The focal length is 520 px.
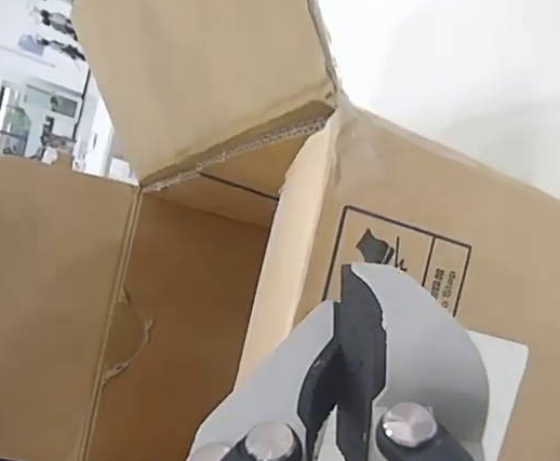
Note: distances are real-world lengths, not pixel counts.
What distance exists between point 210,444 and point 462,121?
28.9cm

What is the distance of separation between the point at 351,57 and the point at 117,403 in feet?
1.132

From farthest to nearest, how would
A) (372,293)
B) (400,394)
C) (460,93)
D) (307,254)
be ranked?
(460,93) > (307,254) > (372,293) > (400,394)

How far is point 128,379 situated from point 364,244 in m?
0.270

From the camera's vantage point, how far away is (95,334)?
356mm

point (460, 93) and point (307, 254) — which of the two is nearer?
point (307, 254)

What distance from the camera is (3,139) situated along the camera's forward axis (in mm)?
6344

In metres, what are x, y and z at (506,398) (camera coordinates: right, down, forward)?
(0.078, 0.058, 0.167)

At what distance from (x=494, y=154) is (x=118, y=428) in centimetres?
30.3

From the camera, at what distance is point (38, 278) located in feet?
1.159

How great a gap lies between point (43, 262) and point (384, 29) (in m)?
0.315

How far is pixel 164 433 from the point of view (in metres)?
0.363

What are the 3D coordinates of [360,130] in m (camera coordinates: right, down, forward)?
(0.021, -0.027, 0.143)

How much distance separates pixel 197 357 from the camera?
0.369 meters

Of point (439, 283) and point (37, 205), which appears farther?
point (37, 205)

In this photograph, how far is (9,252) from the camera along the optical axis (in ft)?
1.156

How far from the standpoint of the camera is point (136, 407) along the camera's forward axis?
359 millimetres

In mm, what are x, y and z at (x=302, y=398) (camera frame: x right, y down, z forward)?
(3, 31, 94)

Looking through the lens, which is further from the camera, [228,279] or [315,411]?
[228,279]

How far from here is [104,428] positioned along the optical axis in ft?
1.162

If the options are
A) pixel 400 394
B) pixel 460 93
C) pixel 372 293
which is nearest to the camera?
pixel 400 394

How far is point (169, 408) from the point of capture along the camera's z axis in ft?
1.196

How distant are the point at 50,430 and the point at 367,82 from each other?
1.158 feet
